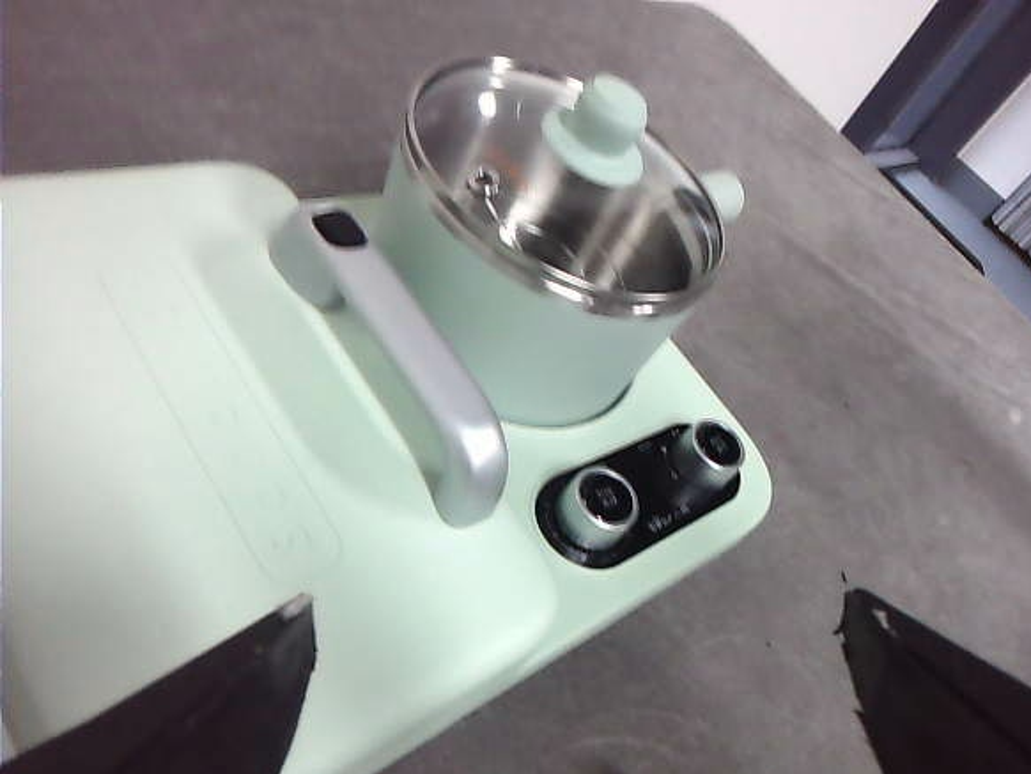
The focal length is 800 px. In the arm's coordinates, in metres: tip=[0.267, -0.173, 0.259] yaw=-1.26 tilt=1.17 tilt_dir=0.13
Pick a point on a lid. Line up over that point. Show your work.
Lid: pixel (544, 169)
Spot straight below the gripper: below the image
Error right in the image: about 0.011 m
Error up in the image: about 0.264 m
Image right, in the arm's axes = (cos(yaw), sin(yaw)) = (cos(-1.26), sin(-1.26)) = (0.306, -0.952)
Image up, in the arm's axes = (-sin(yaw), cos(yaw)) = (0.952, 0.306)
Move = error right * image right + error up * image up = 0.011 * (0.306, -0.952) + 0.264 * (0.952, 0.306) = (0.255, 0.070) m
Target = tip + move = (0.267, -0.173) + (0.255, 0.070) = (0.522, -0.103) m
Distance to move = sqrt(0.255^2 + 0.070^2) = 0.264 m
Lined up before the move (within 0.02 m)? 0.264 >= 0.02, so no
